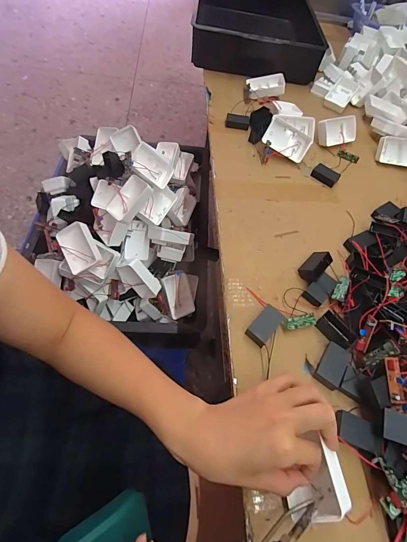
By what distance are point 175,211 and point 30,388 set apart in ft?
1.356

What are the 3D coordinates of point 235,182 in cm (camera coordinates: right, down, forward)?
(6.0, -16.8, 55.6)

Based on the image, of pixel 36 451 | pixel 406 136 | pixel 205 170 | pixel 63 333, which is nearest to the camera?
pixel 63 333

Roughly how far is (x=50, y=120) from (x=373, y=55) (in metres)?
1.612

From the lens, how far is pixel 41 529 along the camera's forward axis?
0.413 metres

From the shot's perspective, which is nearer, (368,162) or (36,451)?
(36,451)

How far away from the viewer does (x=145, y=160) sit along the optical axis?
2.059 feet

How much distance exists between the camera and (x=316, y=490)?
0.343 m

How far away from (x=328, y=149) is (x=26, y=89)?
1926 mm

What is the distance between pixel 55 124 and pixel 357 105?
1.577 meters

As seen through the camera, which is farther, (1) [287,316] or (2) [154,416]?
(1) [287,316]

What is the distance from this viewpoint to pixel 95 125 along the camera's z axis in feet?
5.616

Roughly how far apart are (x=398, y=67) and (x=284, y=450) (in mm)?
989

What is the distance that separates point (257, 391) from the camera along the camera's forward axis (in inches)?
13.27

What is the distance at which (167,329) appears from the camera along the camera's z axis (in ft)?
2.172

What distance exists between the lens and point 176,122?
1794 mm

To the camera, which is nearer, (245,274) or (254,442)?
(254,442)

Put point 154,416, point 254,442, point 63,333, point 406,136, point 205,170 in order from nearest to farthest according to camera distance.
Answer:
1. point 254,442
2. point 154,416
3. point 63,333
4. point 406,136
5. point 205,170

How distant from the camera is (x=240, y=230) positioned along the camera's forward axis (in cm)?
50.6

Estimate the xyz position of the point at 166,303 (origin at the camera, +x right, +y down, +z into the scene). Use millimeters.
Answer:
(-73, 57, 681)

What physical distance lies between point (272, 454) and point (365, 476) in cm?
15.1

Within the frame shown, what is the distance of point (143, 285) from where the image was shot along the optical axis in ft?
2.188

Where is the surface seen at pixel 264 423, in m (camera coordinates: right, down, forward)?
(0.056, 0.130, 0.303)
